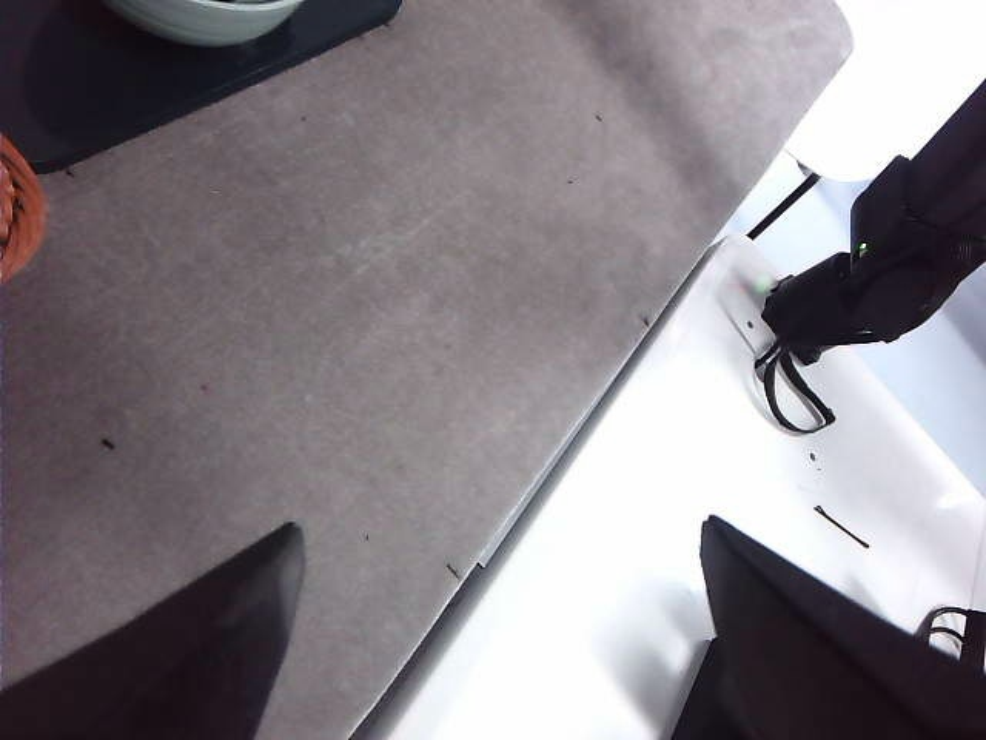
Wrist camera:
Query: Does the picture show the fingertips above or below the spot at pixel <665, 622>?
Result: above
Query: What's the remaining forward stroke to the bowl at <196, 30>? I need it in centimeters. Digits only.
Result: 24.1
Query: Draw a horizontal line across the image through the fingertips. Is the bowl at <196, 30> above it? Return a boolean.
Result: true
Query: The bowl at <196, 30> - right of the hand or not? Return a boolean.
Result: false
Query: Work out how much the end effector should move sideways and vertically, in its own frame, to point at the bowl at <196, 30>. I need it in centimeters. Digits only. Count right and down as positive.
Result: (-13.8, -10.4)
